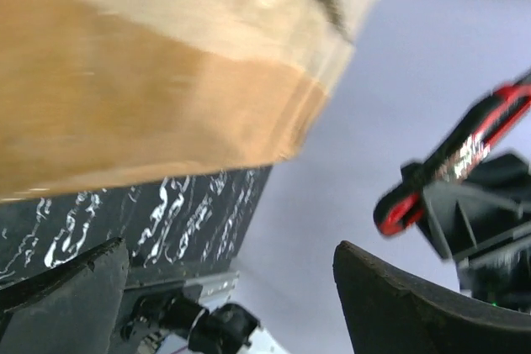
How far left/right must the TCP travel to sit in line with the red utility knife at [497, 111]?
The side-to-side move that centers the gripper on the red utility knife at [497, 111] is 17.8 cm to the right.
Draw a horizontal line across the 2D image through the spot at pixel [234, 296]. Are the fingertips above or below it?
In the 2D image, the fingertips are above the spot at pixel [234, 296].
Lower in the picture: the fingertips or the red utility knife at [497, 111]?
In the picture, the fingertips appear lower than the red utility knife at [497, 111].
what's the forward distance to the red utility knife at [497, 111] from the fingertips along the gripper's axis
To be level with the red utility knife at [497, 111], the gripper must still advance 12.0 cm.
